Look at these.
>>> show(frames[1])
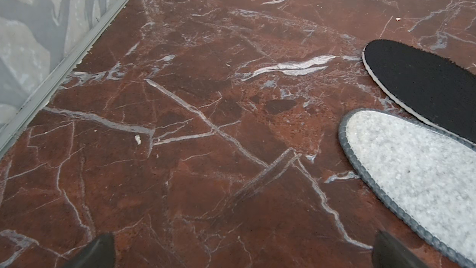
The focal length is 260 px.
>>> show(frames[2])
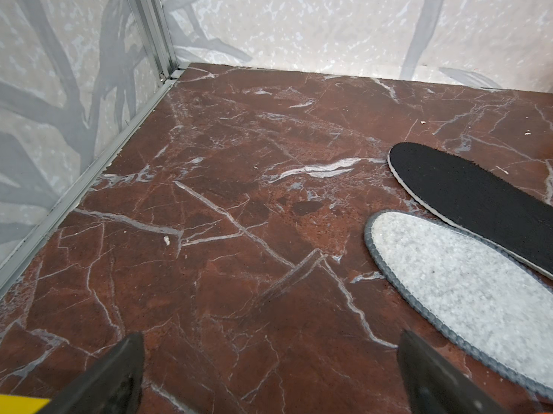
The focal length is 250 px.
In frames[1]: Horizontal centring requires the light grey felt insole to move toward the left.
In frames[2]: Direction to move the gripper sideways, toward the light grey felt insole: right.
